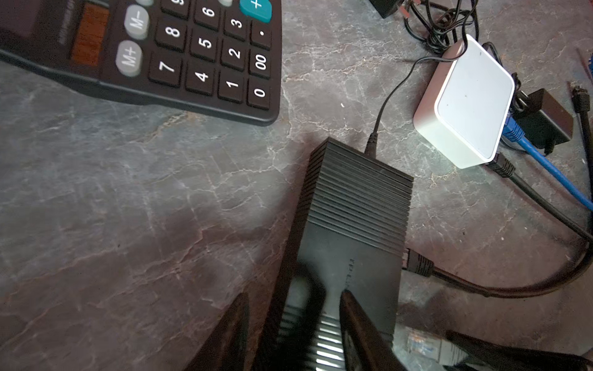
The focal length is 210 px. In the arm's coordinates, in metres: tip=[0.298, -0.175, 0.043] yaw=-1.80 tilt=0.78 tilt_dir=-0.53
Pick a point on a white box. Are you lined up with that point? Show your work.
White box: at (460, 116)
Where the gripper would land, going straight down: (287, 300)
Offset right in the image ≈ 0.149 m
Offset up in the image ≈ 0.121 m
Image right, in the arm's axes = (cos(yaw), sin(yaw)) = (cos(-1.80), sin(-1.80)) = (-0.227, -0.974)
Image up, in the arm's axes = (-sin(yaw), cos(yaw)) = (0.974, -0.227)
Move = offset right × image right + offset up × image up = 0.149 × (-0.227, -0.974) + 0.121 × (0.974, -0.227) = (0.084, -0.173) m
Goal = tip + move = (0.298, -0.175) + (0.084, -0.173) = (0.382, -0.348) m
Length of the move = √(0.084² + (-0.173)²) = 0.192 m
Lined up (within 0.02 m)? 0.192 ≥ 0.02, so no
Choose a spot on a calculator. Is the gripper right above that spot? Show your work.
Calculator: at (192, 56)
Where the gripper would land, going straight down: (287, 300)
Offset right in the image ≈ -0.057 m
Offset up in the image ≈ 0.123 m
Image right, in the arm's axes = (cos(yaw), sin(yaw)) = (cos(-1.80), sin(-1.80)) = (-0.227, -0.974)
Image up, in the arm's axes = (-sin(yaw), cos(yaw)) = (0.974, -0.227)
Move = offset right × image right + offset up × image up = -0.057 × (-0.227, -0.974) + 0.123 × (0.974, -0.227) = (0.133, 0.028) m
Goal = tip + move = (0.298, -0.175) + (0.133, 0.028) = (0.431, -0.147) m
Length of the move = √(0.133² + 0.028²) = 0.136 m
Lined up (within 0.02 m)? 0.136 ≥ 0.02, so no
